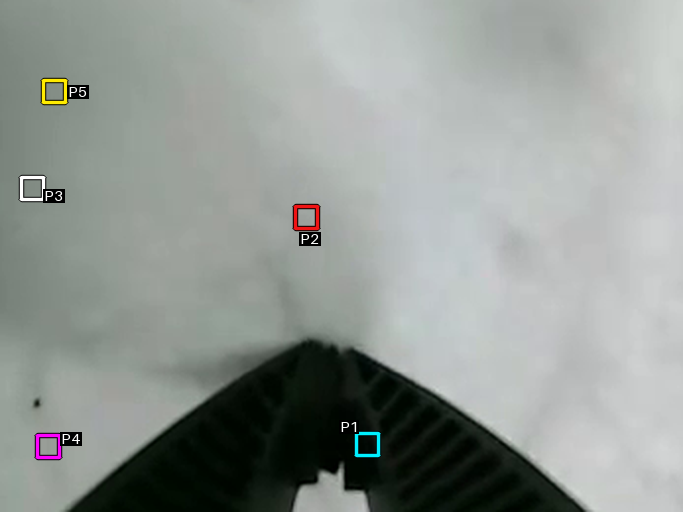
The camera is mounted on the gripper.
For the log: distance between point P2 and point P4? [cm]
5.7cm
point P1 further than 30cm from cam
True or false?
false
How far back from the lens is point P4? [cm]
14.9cm
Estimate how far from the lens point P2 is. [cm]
13.9cm
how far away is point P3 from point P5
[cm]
1.5cm
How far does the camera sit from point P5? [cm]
12.9cm
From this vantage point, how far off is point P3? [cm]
13.4cm
